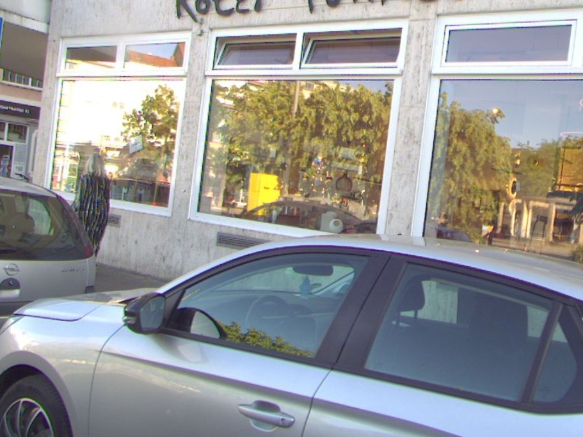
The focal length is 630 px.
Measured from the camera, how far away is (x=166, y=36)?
9.84 meters

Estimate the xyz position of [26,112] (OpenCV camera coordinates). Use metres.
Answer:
(-10.57, -4.15, 28.06)

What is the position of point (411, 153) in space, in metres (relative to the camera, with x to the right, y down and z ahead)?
(1.36, -0.71, 6.97)

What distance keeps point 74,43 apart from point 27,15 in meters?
1.10

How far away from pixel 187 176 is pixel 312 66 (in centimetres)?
251

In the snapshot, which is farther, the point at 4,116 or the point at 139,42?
the point at 4,116

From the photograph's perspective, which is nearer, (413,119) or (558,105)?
(413,119)

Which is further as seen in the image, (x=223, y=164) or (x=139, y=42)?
(x=139, y=42)

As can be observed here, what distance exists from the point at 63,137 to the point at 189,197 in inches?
142

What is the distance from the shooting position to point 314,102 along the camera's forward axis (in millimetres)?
17063

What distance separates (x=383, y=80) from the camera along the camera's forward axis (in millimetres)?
7308

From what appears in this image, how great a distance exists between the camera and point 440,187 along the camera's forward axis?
7191 millimetres

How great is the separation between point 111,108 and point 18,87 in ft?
57.7

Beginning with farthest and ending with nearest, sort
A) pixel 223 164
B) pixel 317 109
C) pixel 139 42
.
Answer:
pixel 317 109 → pixel 139 42 → pixel 223 164

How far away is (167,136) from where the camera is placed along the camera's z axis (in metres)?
16.7

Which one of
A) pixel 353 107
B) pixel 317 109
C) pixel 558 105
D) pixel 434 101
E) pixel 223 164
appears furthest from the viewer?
pixel 317 109

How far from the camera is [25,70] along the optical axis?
16834mm

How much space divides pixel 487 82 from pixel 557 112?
5.32 metres

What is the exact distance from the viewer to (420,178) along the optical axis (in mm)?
6906

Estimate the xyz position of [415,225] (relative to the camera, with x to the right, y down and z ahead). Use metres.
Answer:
(1.38, 0.08, 6.92)

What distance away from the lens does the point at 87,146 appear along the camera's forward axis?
39.8ft

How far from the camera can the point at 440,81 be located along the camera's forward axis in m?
6.77

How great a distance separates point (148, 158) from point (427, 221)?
5482 millimetres
